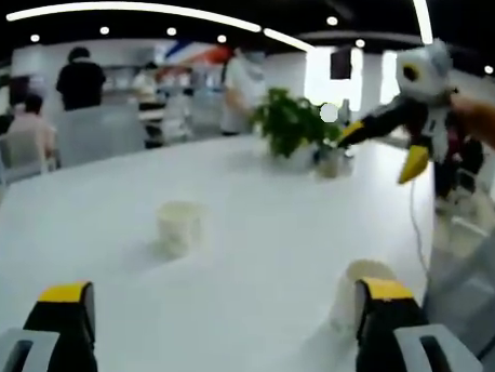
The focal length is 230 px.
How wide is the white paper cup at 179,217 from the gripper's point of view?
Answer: 7.7 cm
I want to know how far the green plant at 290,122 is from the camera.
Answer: 72.7 cm
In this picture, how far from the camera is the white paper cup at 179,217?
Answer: 38.0 cm
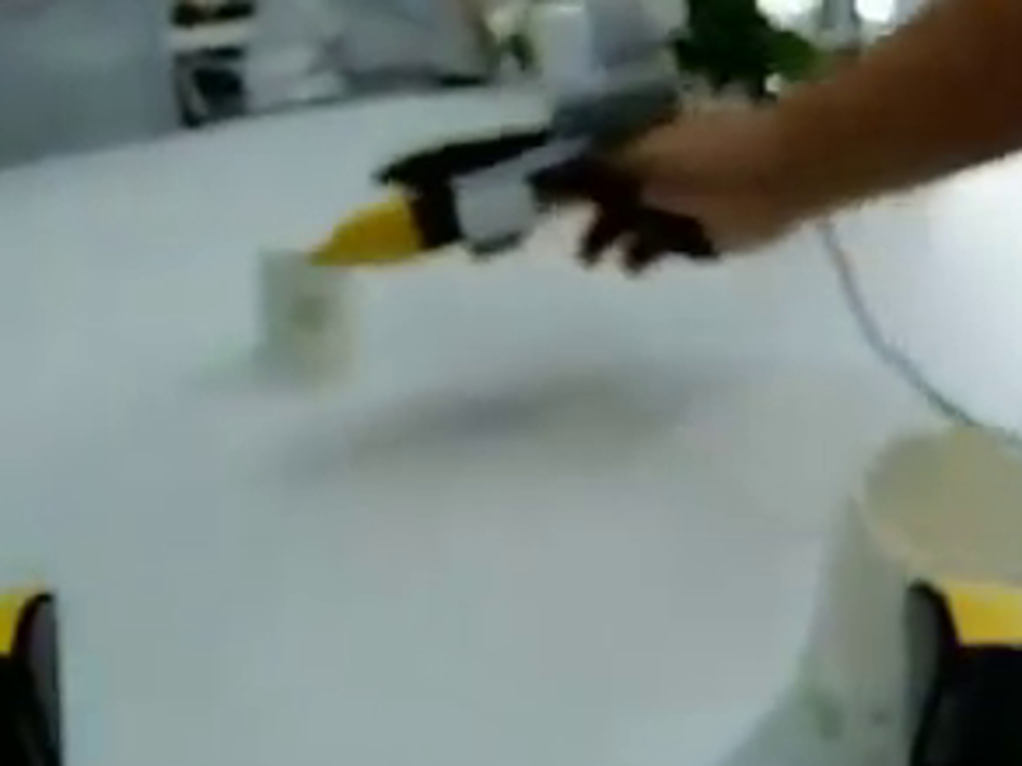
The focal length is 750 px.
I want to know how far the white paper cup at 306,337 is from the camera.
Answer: 41.9 cm
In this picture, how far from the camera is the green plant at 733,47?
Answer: 74.3 cm
